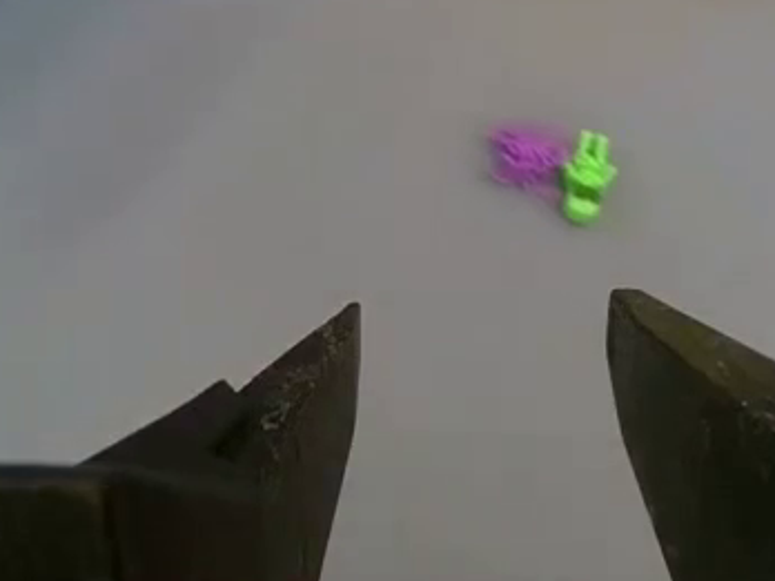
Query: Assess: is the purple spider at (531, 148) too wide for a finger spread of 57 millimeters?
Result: no
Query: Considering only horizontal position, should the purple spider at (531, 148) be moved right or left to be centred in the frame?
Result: left
